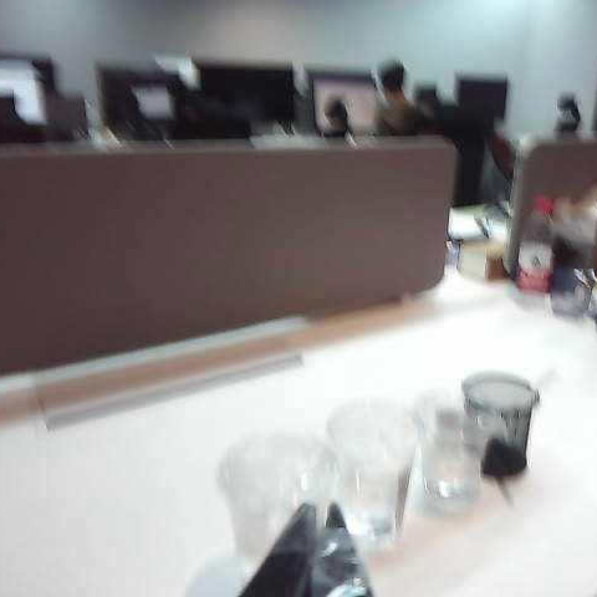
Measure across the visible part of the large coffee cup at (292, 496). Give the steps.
Physical size ≈ 7.7 cm
Endpoints: (230, 512), (334, 486)
Size in the image = √((334 - 230)² + (512 - 486)²) = 107 px
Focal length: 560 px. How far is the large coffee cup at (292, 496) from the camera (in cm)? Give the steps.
Depth = focal length × physical size / size in the image = 560 × 7.7 / 107 = 40.3 cm
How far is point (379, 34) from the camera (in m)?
4.98
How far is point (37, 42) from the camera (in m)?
3.96
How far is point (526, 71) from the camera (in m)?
5.46
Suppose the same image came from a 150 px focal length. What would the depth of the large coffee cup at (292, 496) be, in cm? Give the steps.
Depth = focal length × physical size / size in the image = 150 × 7.7 / 107 = 10.8 cm
